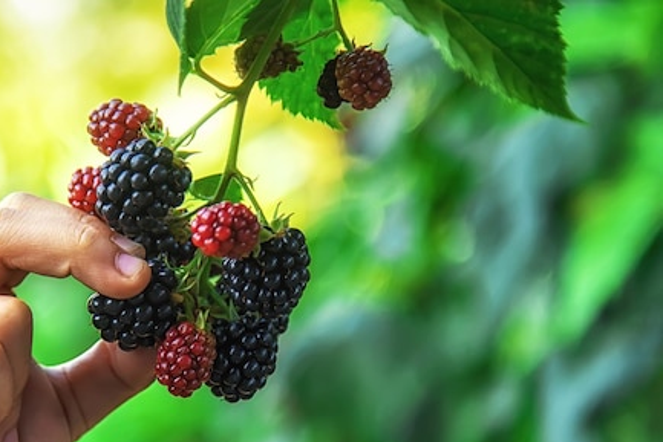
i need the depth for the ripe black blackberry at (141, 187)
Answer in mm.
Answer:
Close to 396 mm.
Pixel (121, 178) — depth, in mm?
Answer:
About 401 mm from the camera.
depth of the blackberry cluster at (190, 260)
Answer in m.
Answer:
Around 0.422 m.
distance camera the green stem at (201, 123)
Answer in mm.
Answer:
Depth: 388 mm.
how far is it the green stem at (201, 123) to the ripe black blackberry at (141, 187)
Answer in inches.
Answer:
Straight line: 0.8 in.
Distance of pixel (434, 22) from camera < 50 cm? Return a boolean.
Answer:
true
